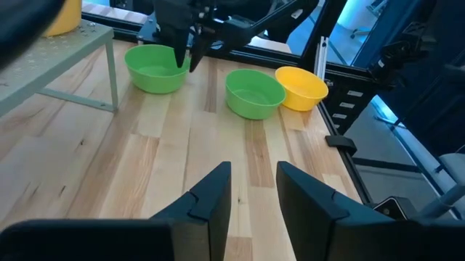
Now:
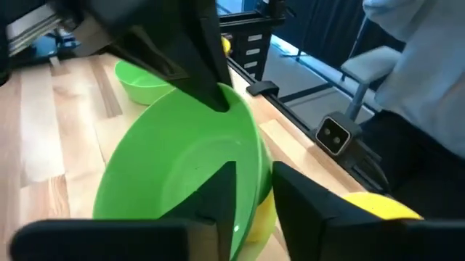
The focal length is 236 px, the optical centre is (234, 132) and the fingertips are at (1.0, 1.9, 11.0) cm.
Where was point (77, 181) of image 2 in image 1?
[165, 148]
